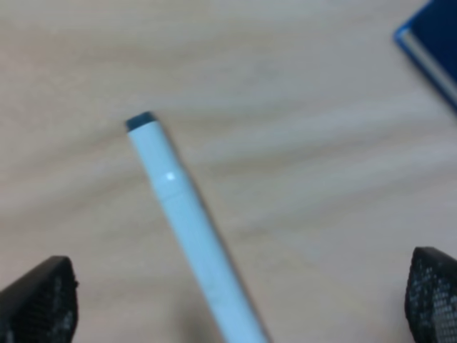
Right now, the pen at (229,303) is 7 centimeters from the gripper tips.
